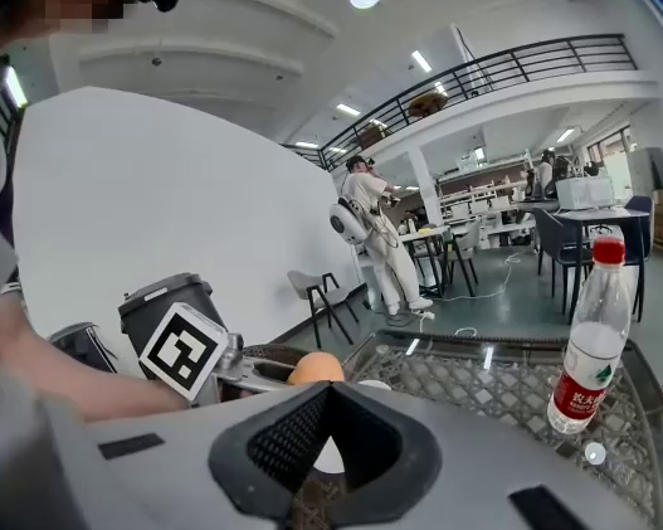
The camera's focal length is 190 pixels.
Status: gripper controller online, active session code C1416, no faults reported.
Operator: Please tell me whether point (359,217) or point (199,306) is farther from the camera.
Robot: point (359,217)
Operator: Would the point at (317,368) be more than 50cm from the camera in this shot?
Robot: no
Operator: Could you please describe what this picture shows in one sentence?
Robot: It is a wide-angle view of a large indoor workspace with a glass-topped table holding a plastic bottle in the foreground, and people, chairs, tables and a railed upper level in the background.
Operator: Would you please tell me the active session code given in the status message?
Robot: The code is C1416.
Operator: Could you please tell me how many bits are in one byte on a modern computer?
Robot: Eight bits.
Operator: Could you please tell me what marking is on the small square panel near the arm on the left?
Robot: It has a black-and-white blocky square code, like a fiducial marker.
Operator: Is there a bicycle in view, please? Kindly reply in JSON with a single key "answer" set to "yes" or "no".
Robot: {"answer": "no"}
